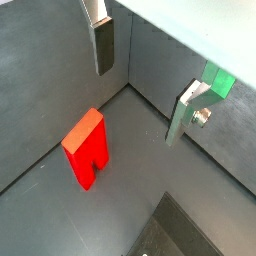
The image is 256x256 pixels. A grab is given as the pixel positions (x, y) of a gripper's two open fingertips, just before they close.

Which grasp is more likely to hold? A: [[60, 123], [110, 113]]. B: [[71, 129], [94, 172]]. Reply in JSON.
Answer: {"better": "B", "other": "slips"}

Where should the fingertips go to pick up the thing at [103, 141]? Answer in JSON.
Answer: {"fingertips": [[64, 168], [106, 124]]}

